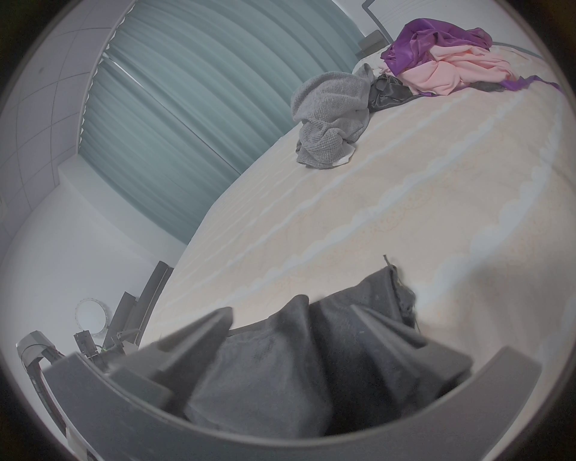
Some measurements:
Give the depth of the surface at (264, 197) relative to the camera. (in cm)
Roughly 34.5 cm.
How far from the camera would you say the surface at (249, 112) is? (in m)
Roughly 1.113 m.
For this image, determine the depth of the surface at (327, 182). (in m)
Roughly 0.201 m.
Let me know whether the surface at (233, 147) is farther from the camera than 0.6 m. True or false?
True.
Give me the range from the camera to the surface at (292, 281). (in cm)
Roughly 13.9 cm.
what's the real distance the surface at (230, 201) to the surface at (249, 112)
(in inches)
Roughly 38.4 in.
